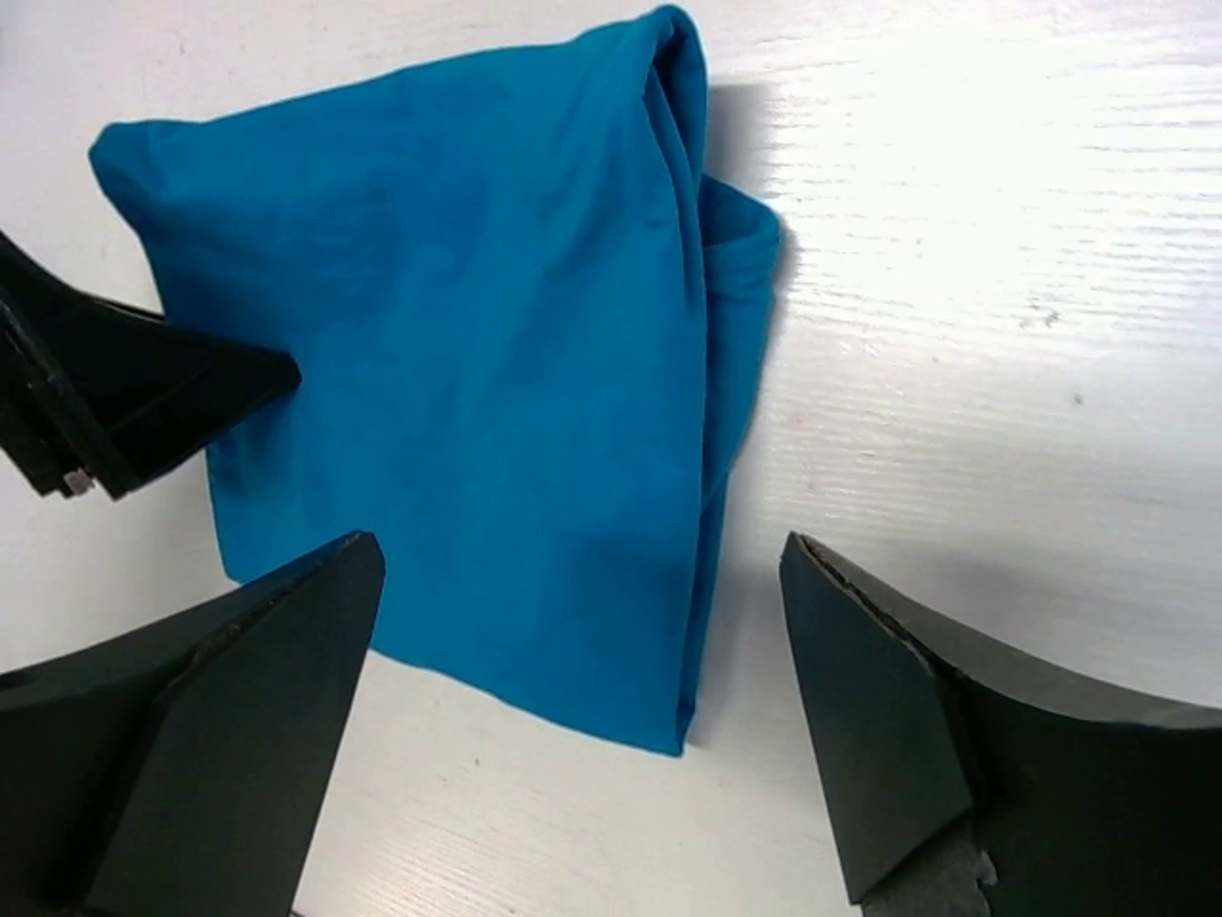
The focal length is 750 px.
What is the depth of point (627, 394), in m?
0.24
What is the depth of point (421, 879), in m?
0.35
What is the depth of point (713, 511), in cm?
25.0
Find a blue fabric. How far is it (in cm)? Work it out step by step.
Position in the image: (493, 258)
Opposite edges: (408, 69), (546, 717)
Apparent size = √((546 - 408)² + (717 - 69)²) = 663 px
Actual size ≈ 23.0 cm
Distance = focal length · actual size / apparent size = 750 · 23.0 / 663 = 26.0 cm
